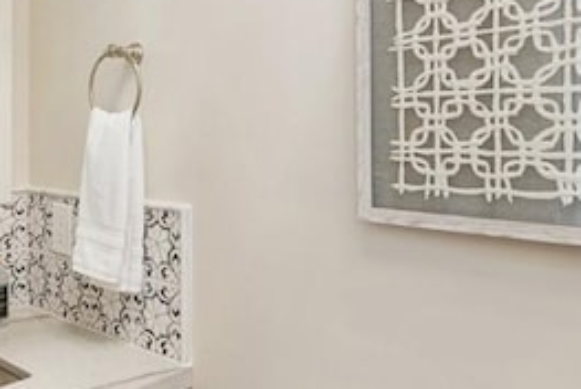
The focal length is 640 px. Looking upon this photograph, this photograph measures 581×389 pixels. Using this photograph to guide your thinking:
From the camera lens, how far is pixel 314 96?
1085 millimetres

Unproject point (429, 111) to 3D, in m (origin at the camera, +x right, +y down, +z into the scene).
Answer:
(0.19, -0.12, 0.97)

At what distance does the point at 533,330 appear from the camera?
0.94 m

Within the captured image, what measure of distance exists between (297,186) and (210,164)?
7.5 inches

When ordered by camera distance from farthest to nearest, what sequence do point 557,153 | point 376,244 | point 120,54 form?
point 120,54
point 376,244
point 557,153

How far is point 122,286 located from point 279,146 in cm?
44

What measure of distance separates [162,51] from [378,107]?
0.49 metres

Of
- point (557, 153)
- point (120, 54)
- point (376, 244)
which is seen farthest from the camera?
point (120, 54)

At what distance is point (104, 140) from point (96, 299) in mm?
383

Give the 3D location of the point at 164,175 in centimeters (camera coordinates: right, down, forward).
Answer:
(-26, -4, 129)

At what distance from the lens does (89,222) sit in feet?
4.31

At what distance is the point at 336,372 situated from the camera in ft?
3.67

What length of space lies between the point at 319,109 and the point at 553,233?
0.38 meters

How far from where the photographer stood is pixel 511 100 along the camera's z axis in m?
0.91

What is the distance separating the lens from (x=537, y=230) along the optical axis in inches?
35.4

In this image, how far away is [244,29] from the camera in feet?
3.77

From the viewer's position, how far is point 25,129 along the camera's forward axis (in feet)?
5.10

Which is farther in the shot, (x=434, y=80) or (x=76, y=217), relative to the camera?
(x=76, y=217)

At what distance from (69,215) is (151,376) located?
1.47 ft

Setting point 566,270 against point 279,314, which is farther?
point 279,314

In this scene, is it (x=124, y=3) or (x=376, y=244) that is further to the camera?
(x=124, y=3)

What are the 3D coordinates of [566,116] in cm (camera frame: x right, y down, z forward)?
(33, -10, 87)

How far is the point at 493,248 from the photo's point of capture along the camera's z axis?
0.96m
